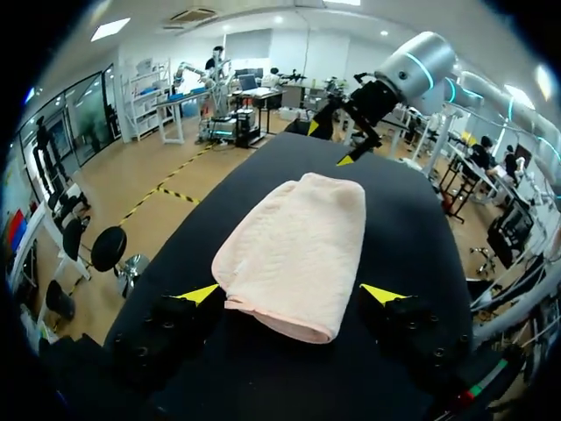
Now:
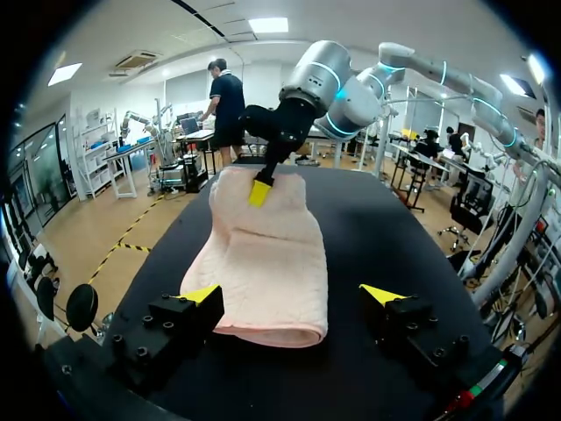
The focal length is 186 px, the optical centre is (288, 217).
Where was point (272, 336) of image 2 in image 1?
[287, 327]
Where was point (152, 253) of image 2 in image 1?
[191, 216]
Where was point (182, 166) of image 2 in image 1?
[235, 120]
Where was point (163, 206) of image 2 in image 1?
[209, 157]
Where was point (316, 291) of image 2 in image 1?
[338, 295]
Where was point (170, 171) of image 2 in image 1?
[222, 123]
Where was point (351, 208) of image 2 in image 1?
[396, 210]
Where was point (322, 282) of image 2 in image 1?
[347, 287]
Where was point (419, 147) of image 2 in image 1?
[475, 156]
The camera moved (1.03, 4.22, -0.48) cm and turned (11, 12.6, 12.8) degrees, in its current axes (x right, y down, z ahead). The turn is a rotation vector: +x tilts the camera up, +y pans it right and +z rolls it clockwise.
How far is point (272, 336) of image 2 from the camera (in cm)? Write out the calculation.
In image 1: (287, 327)
Lens distortion: too large to triangulate
Depth ≈ 18.6 cm
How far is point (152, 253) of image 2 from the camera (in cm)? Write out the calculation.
In image 1: (191, 216)
Lens distortion: too large to triangulate
Depth ≈ 30.2 cm
